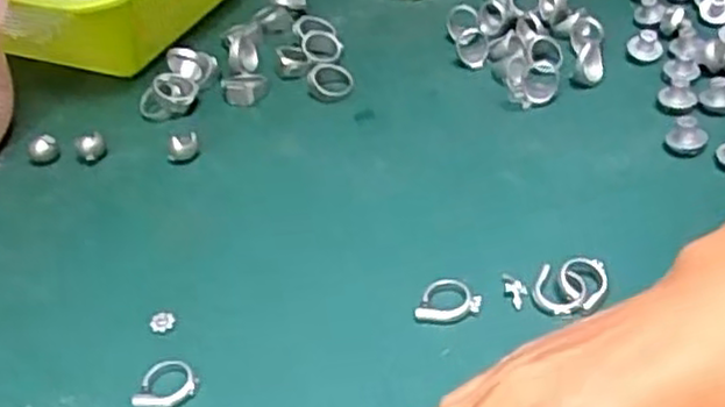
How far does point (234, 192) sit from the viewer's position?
1.521 feet

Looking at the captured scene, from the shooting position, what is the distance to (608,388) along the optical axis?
0.782ft

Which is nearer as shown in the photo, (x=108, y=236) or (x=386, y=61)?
(x=108, y=236)

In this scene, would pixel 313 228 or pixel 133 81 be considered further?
pixel 133 81

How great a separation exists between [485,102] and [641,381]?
10.62 inches

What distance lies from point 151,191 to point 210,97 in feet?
0.29

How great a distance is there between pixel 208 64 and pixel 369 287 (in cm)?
22.3

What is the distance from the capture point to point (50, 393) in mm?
371

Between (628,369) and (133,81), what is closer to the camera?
(628,369)

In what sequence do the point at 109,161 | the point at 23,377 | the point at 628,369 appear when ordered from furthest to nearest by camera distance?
the point at 109,161 > the point at 23,377 > the point at 628,369

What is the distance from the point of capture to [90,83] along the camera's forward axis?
0.57m

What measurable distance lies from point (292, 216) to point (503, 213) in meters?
0.11

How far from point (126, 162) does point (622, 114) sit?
0.29 m

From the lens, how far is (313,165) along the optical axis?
1.538 ft

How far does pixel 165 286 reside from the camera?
0.41 m

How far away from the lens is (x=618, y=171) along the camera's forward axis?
16.51 inches

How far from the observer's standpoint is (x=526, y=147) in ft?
1.45

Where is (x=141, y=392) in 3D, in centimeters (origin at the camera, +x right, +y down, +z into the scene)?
(-9.4, 8.0, 35.7)

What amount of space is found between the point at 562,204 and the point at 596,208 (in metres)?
0.02

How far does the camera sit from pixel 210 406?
35.3 cm

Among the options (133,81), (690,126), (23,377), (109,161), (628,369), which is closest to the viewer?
(628,369)

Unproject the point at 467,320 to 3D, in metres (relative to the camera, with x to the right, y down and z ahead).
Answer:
(0.046, 0.052, 0.364)

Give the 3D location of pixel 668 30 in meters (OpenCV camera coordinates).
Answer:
(0.191, -0.108, 0.506)
